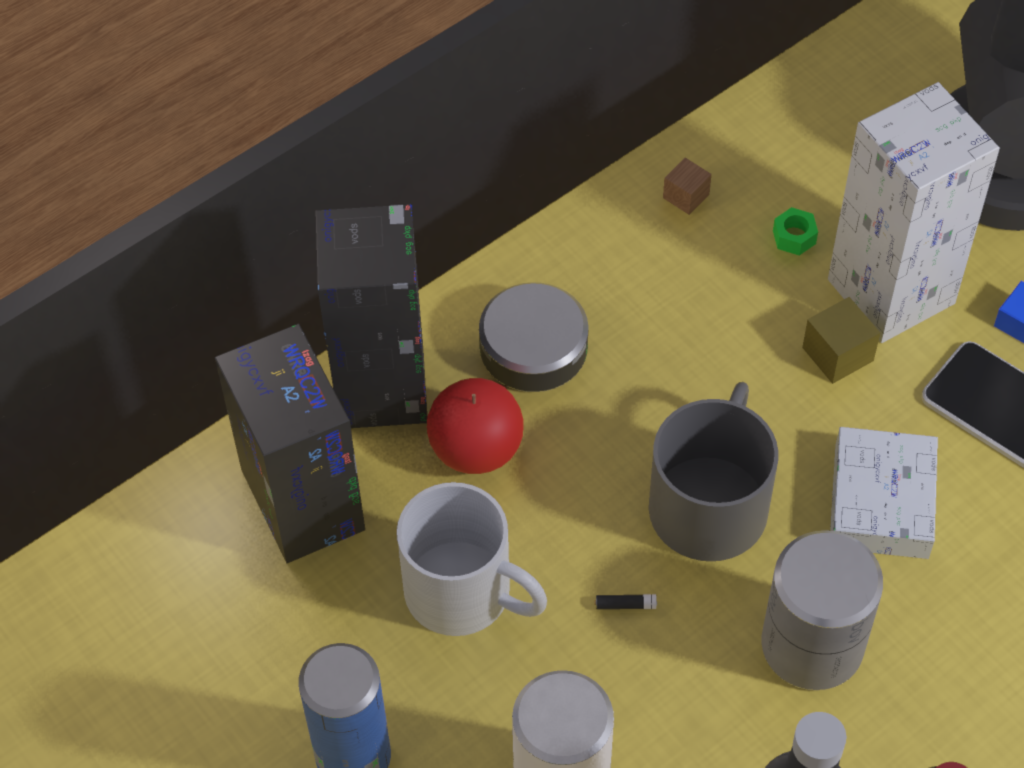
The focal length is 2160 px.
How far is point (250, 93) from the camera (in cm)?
263.6
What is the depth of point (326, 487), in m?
1.538
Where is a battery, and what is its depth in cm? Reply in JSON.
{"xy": [626, 601], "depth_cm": 156.9}
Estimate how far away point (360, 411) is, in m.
1.642
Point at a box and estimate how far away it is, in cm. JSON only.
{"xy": [885, 490], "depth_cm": 159.4}
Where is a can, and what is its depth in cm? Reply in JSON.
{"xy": [821, 609], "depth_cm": 145.3}
